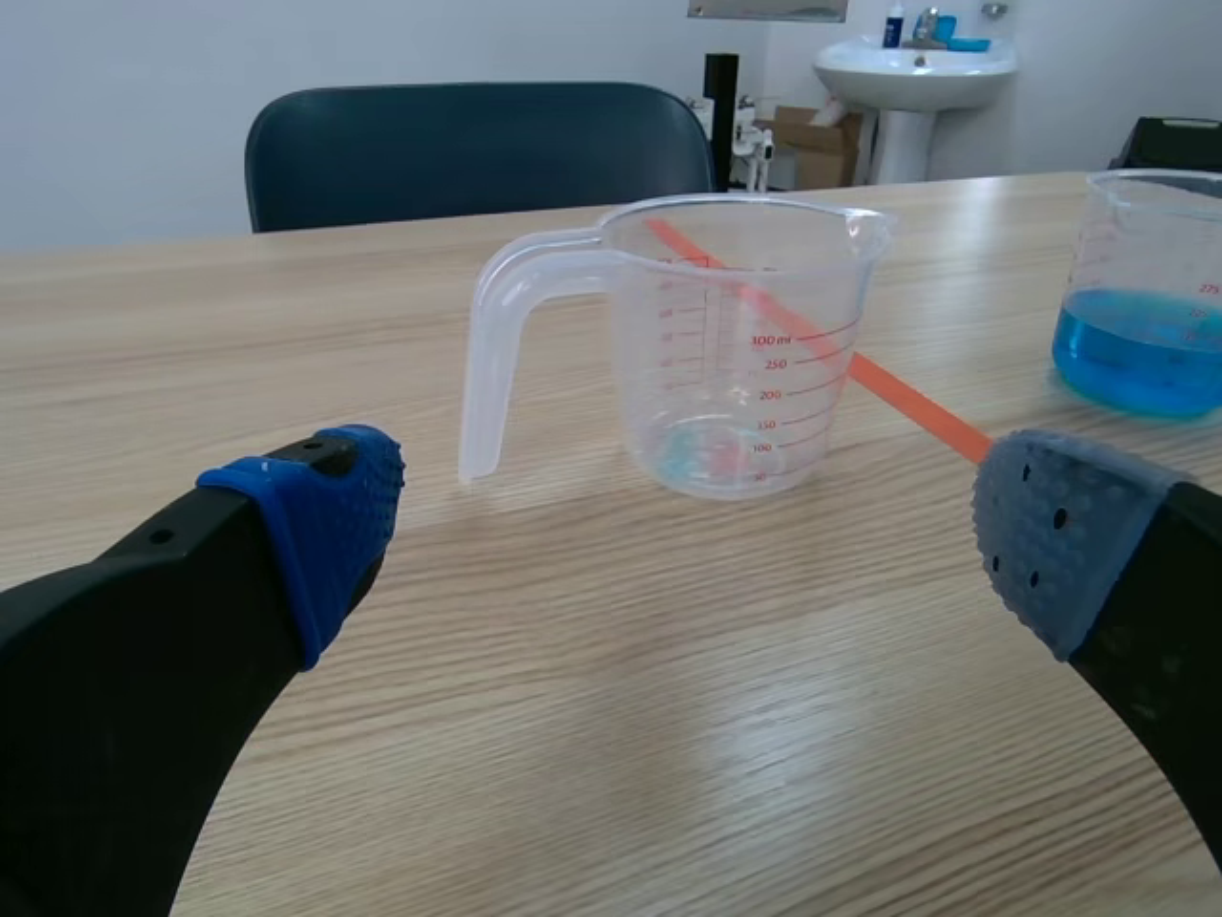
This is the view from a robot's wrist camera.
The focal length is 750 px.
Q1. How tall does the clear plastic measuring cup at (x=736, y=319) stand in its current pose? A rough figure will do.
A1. Approximately 3in

